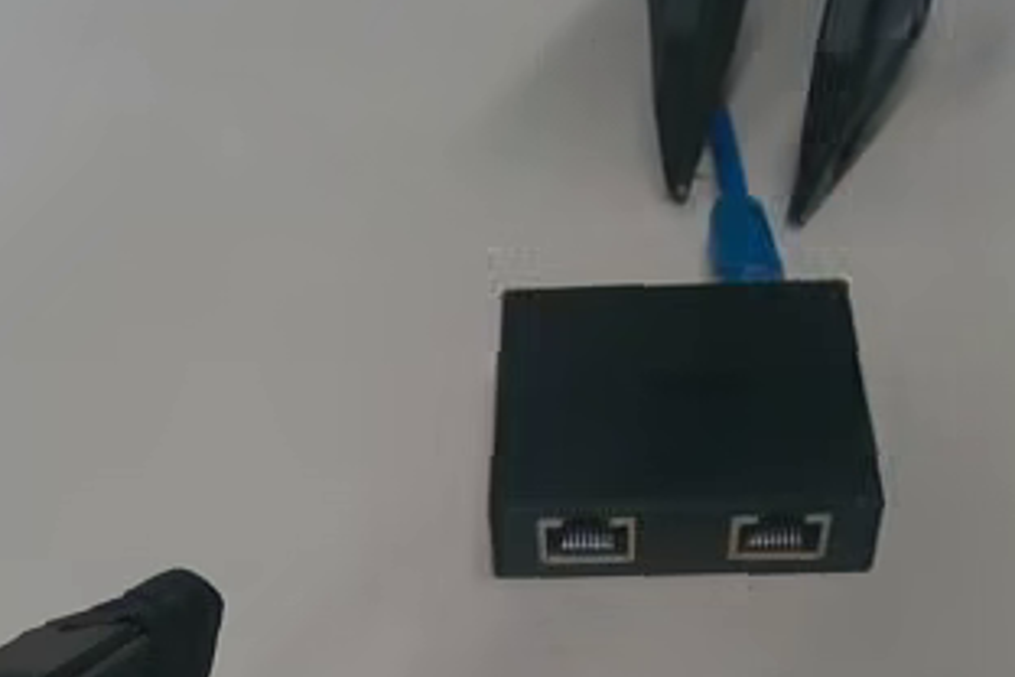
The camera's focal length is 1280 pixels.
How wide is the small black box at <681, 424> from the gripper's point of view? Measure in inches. About 2.0 inches
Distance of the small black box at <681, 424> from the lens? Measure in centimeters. About 17.8 centimeters
